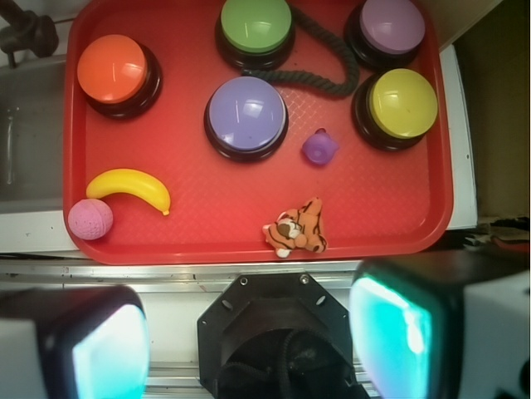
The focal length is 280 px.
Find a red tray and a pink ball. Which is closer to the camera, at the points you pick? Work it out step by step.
Red tray: pixel (191, 241), depth ≈ 28.1 cm
Pink ball: pixel (90, 218), depth ≈ 24.8 cm
Comparison: 24.8 < 28.1
Closer to the camera: pink ball
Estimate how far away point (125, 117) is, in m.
0.278
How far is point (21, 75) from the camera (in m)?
0.294
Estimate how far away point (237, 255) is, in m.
0.273
